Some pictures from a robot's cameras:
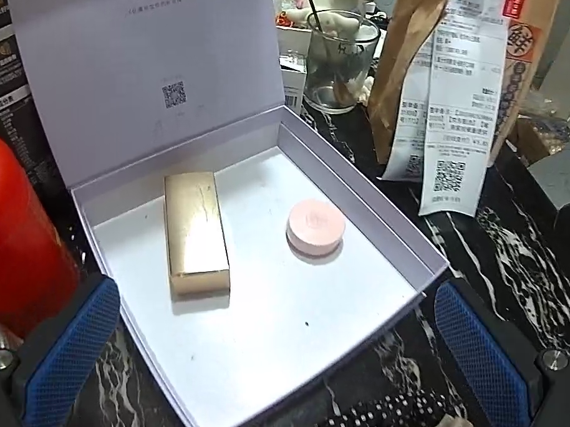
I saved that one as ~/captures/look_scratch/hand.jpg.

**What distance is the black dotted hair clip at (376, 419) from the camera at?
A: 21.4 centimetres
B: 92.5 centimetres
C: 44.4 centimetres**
A

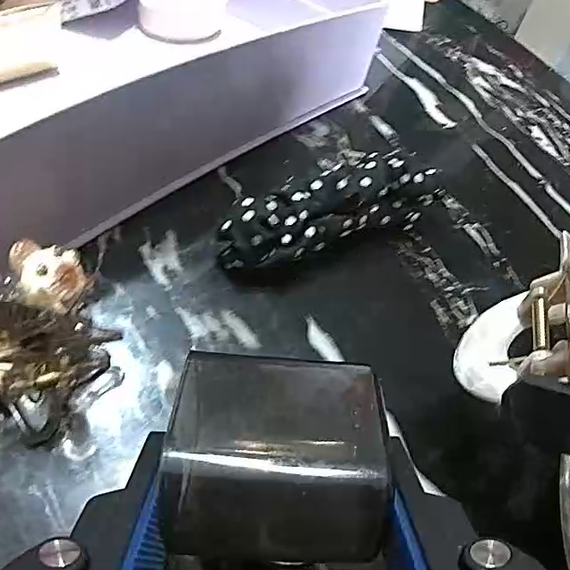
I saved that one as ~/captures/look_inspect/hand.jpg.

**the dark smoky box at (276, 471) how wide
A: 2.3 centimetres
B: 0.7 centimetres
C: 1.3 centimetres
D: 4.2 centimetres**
D

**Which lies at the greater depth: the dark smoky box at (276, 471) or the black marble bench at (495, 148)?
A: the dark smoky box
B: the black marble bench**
B

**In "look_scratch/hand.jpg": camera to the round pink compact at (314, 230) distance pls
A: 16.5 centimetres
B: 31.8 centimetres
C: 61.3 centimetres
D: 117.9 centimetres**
B

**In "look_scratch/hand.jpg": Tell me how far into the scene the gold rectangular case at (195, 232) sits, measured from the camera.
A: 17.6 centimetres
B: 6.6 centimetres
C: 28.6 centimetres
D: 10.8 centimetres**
C

